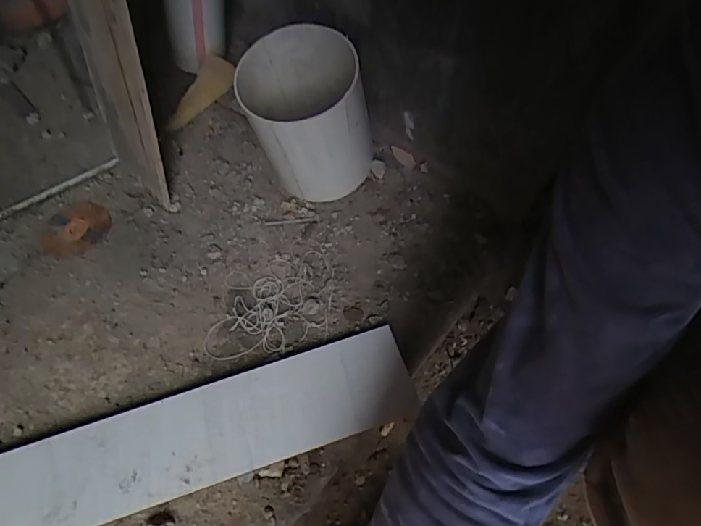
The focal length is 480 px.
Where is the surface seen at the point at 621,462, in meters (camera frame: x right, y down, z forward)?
(0.134, 0.098, 0.234)

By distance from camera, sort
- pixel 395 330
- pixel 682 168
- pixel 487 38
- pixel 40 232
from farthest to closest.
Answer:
1. pixel 40 232
2. pixel 395 330
3. pixel 487 38
4. pixel 682 168

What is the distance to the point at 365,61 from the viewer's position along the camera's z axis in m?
0.58

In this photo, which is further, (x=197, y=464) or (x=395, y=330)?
(x=395, y=330)

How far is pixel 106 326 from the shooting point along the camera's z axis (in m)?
0.57

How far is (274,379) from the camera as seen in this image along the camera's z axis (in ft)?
1.67

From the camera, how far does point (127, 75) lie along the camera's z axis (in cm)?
54.1

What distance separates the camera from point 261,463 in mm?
467

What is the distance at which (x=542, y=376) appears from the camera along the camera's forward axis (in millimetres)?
263

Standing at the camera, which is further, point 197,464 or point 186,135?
point 186,135

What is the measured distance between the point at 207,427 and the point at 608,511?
0.38 meters

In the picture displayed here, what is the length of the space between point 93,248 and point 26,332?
131 millimetres

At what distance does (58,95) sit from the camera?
32.31 inches

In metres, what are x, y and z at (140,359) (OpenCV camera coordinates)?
(-0.242, 0.112, 0.550)

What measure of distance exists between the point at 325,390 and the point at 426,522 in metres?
0.21

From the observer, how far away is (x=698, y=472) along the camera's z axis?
19.3 centimetres

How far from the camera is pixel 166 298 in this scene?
1.916 feet

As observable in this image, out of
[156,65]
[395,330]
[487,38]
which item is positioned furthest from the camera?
[156,65]

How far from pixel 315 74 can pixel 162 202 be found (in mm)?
272

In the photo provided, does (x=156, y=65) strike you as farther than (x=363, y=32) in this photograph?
Yes

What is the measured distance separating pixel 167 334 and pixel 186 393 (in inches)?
3.47

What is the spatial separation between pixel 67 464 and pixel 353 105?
475mm

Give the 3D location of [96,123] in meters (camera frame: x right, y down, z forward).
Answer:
(-0.410, -0.225, 0.767)
